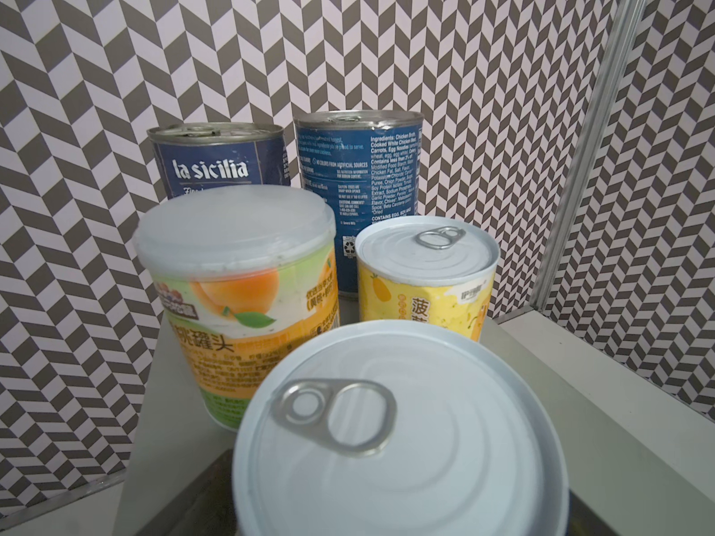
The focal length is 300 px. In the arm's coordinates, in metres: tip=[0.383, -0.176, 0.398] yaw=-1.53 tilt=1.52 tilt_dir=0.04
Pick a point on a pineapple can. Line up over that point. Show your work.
Pineapple can: at (427, 259)
Spot straight below the gripper: (368, 467)
Offset right in the picture ~ 0.031 m
Offset up in the picture ~ 0.081 m
Picture right, in the arm's axes = (cos(yaw), sin(yaw)) = (cos(-1.53), sin(-1.53)) = (0.041, -0.999)
Picture up, in the arm's axes = (-sin(yaw), cos(yaw)) = (0.999, 0.041)
Move = offset right * picture right + offset up * picture up = 0.031 * (0.041, -0.999) + 0.081 * (0.999, 0.041) = (0.082, -0.028) m
Goal = tip + move = (0.383, -0.176) + (0.082, -0.028) = (0.465, -0.204) m
Length of the move = sqrt(0.082**2 + (-0.028)**2) = 0.087 m
Lined up already (within 0.02 m)? 0.087 >= 0.02, so no
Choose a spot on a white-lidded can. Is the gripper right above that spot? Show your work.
White-lidded can: at (397, 434)
Spot straight below the gripper: (368, 467)
Offset right in the picture ~ 0.009 m
Offset up in the picture ~ -0.005 m (measured in the arm's xy plane; from this camera angle, the point appears above the landing spot)
Picture right, in the arm's axes = (cos(yaw), sin(yaw)) = (cos(-1.53), sin(-1.53)) = (0.041, -0.999)
Picture up, in the arm's axes = (-sin(yaw), cos(yaw)) = (0.999, 0.041)
Move = offset right * picture right + offset up * picture up = 0.009 * (0.041, -0.999) + (-0.005) * (0.999, 0.041) = (-0.005, -0.009) m
Goal = tip + move = (0.383, -0.176) + (-0.005, -0.009) = (0.378, -0.185) m
Length of the move = sqrt((-0.005)**2 + (-0.009)**2) = 0.010 m
Lined up (within 0.02 m)? 0.010 < 0.02, so yes
